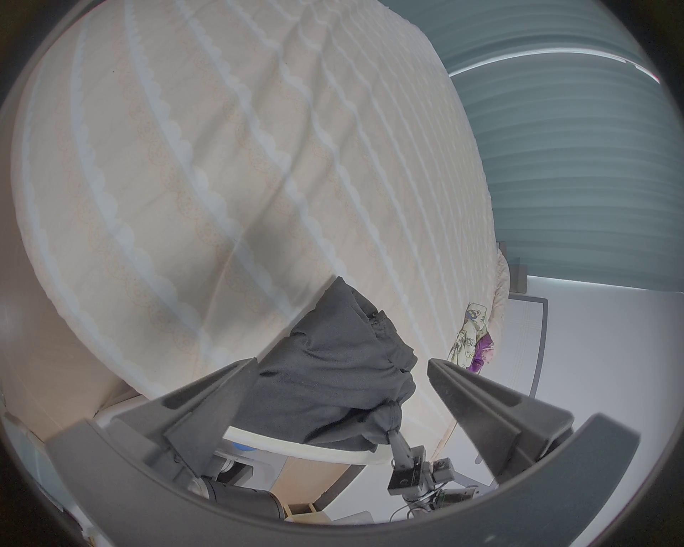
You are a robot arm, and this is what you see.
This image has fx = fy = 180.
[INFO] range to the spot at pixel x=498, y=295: 963 millimeters
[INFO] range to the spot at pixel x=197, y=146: 109 millimeters
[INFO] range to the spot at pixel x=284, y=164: 159 millimeters
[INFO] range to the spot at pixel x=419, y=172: 323 millimeters
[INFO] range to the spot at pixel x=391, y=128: 261 millimeters
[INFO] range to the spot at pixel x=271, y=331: 166 millimeters
